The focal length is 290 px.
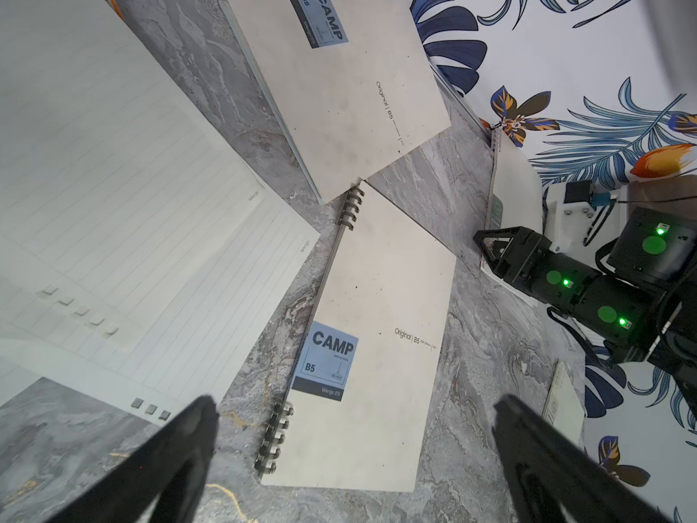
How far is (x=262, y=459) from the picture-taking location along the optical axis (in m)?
0.24

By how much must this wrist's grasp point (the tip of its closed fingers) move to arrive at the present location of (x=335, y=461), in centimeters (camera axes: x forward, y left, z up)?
(17.7, 1.5, -12.4)

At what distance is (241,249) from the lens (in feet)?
0.79

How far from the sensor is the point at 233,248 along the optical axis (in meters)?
0.24

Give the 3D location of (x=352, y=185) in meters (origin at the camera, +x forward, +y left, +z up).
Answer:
(0.309, -0.004, 0.077)

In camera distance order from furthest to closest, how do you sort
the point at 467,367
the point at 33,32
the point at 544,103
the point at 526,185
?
1. the point at 526,185
2. the point at 544,103
3. the point at 467,367
4. the point at 33,32

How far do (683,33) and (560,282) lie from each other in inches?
12.21

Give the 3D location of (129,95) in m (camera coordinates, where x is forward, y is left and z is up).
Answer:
(0.202, 0.150, 0.107)

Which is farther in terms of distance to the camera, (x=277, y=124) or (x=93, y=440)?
(x=277, y=124)

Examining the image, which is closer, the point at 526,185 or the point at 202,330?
the point at 202,330

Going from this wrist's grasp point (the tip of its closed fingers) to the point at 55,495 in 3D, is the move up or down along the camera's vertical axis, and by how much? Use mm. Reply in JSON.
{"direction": "down", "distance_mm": 76}

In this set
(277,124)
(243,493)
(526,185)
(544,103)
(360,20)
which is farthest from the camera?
(526,185)

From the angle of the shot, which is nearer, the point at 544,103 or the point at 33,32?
the point at 33,32

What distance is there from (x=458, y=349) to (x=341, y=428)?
0.20 metres

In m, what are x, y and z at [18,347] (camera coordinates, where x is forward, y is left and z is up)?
(0.170, 0.181, -0.044)

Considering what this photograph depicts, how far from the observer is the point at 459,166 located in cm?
43.3

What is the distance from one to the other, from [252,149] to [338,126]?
99 millimetres

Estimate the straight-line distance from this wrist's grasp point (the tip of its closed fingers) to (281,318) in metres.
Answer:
0.17

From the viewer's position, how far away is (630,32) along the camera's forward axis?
33.2 cm

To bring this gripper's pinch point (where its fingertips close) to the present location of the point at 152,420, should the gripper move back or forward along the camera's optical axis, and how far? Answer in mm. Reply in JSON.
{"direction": "forward", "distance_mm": 104}

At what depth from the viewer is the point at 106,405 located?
0.619 ft

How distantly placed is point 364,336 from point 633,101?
0.50m

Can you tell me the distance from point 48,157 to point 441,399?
41.3 centimetres

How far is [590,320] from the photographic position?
0.31 m

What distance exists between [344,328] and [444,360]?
16.5 centimetres

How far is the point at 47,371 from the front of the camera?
0.575 feet

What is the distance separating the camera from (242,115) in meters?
0.25
